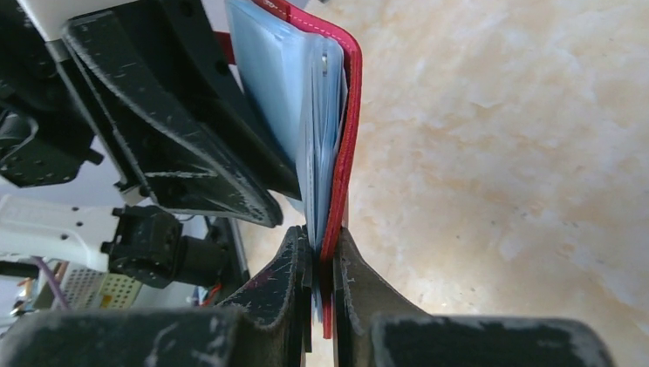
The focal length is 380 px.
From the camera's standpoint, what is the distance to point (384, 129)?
35.4cm

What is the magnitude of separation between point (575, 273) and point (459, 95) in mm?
155

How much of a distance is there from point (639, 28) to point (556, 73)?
0.146 ft

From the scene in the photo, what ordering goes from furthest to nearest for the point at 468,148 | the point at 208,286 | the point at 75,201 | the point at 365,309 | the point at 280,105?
the point at 75,201 > the point at 208,286 > the point at 468,148 > the point at 280,105 > the point at 365,309

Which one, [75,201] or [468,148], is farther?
[75,201]

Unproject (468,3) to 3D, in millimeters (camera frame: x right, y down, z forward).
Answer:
(123, -153, 314)

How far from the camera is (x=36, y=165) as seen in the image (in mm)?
286

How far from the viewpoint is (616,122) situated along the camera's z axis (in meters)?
0.194

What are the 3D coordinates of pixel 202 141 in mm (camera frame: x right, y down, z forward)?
(-55, -19, 172)

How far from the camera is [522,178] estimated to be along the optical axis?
22.7cm

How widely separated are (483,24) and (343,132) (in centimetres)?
23.9

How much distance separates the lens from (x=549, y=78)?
233 millimetres

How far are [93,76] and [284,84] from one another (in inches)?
3.36

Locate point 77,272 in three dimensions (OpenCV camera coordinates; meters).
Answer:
(-0.529, 0.191, 0.813)

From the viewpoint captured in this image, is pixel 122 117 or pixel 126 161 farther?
pixel 126 161

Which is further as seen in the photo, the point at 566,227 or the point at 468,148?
the point at 468,148

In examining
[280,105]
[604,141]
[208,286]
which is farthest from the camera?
[208,286]

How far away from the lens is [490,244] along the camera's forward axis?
0.230m

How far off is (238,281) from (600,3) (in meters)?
0.448

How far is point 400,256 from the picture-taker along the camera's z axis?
286 millimetres

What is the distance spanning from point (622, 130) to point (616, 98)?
0.020 metres

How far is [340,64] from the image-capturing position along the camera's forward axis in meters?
0.120

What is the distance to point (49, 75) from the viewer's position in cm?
23.2
